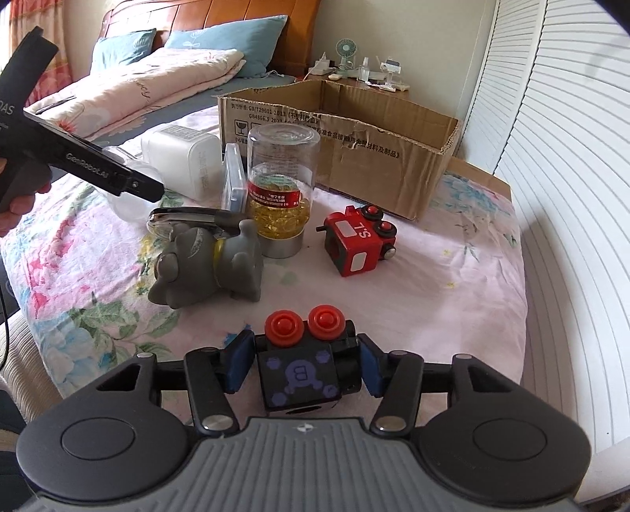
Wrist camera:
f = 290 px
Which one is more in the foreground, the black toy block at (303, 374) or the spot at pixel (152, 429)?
the spot at pixel (152, 429)
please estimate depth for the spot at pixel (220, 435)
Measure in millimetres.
54 mm
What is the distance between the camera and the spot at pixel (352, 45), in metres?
1.061 m
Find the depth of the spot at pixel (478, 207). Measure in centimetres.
31.0 cm
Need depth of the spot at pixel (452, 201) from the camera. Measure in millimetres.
315 mm
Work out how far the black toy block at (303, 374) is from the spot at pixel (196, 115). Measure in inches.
20.2 in
